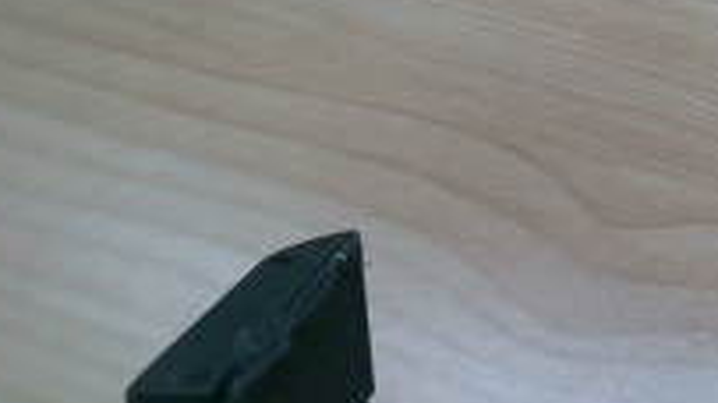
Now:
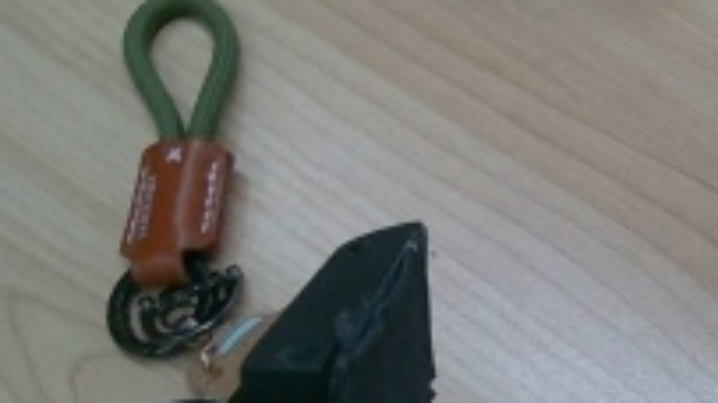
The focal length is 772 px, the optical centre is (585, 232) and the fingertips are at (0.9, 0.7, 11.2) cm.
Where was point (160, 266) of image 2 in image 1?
out of view
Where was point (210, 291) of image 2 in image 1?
out of view
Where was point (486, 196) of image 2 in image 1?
[138, 207]
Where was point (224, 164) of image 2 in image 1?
out of view
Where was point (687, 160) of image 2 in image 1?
[397, 95]
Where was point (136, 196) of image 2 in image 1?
out of view
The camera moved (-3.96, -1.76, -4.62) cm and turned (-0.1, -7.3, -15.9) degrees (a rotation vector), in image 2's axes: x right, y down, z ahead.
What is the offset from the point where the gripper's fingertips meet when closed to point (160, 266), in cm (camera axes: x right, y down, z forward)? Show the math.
Same point in image 1: out of view, so can't triangulate
Depth ≈ 19.0 cm
Right of the camera = (x − centre x) × depth ÷ focal length = (160 − 585) × 19.0 ÷ 772 = -10.5 cm
Down from the camera = (y − centre y) × depth ÷ focal length = (266 − 232) × 19.0 ÷ 772 = 0.8 cm
Offset = (right, down, depth) − fingertips = (-10.5, 0.8, 19.0) − (0.9, 0.7, 11.2) = (-11.4, 0.1, 7.8) cm
Is that point where the fingertips would close? no
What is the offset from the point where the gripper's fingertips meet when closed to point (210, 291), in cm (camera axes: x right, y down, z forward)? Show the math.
Same point in image 1: out of view, so can't triangulate
Depth ≈ 19.2 cm
Right of the camera = (x − centre x) × depth ÷ focal length = (210 − 585) × 19.2 ÷ 772 = -9.3 cm
Down from the camera = (y − centre y) × depth ÷ focal length = (291 − 232) × 19.2 ÷ 772 = 1.5 cm
Offset = (right, down, depth) − fingertips = (-9.3, 1.5, 19.2) − (0.9, 0.7, 11.2) = (-10.2, 0.8, 8.0) cm
Is that point where the fingertips would close? no
